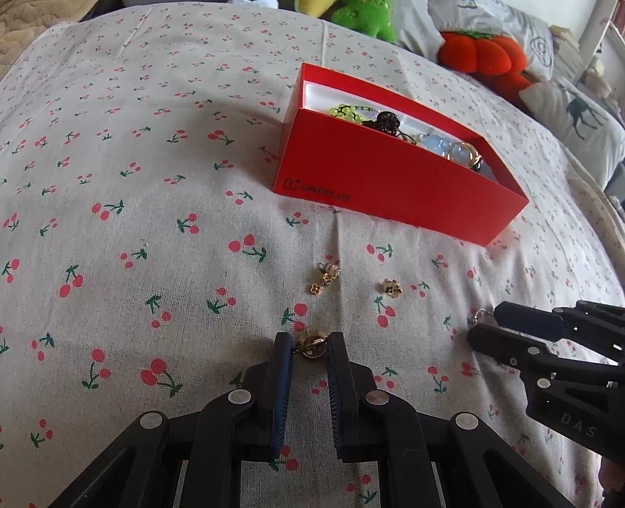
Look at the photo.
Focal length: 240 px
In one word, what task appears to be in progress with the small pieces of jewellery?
Sorting

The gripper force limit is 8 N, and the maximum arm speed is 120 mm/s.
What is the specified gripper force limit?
8 N

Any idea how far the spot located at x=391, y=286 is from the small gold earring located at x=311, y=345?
60 mm

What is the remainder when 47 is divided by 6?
The remainder is 5

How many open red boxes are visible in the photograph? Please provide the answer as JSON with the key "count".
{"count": 1}

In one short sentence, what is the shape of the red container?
The red container is a rectangular box.

